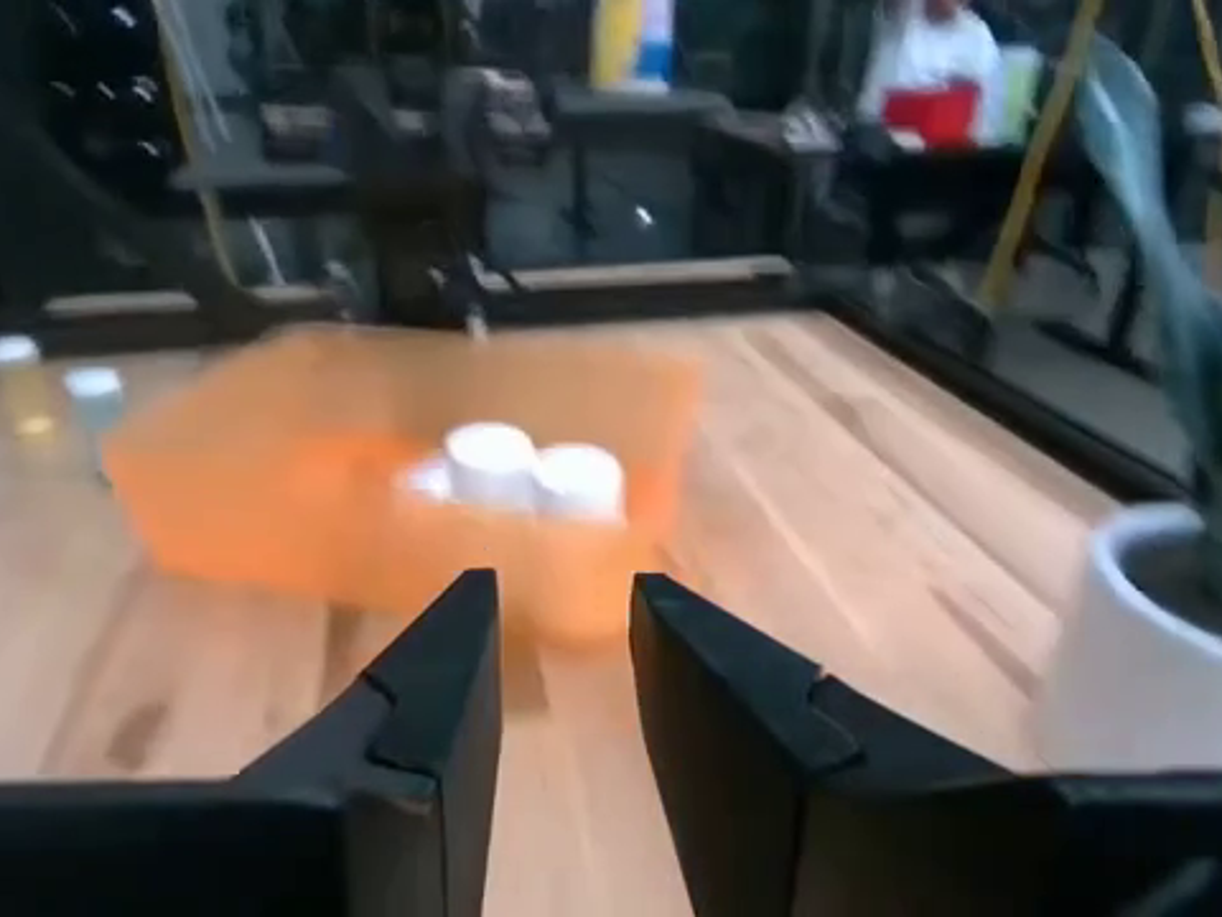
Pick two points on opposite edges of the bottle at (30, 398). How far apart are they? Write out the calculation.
Real span ≈ 6.6 cm
Opposite edges: (5, 338), (45, 434)
Span in the image = √((45 − 5)² + (434 − 338)²) = 104 px
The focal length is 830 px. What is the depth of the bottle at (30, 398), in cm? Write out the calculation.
Distance = focal length × real span ÷ span in the image = 830 × 6.6 ÷ 104 = 52.7 cm
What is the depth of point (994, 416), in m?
0.53
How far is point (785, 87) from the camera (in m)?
3.32
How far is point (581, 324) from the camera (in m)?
0.72
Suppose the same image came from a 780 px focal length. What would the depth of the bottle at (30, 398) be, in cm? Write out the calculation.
Distance = focal length × real span ÷ span in the image = 780 × 6.6 ÷ 104 = 49.5 cm
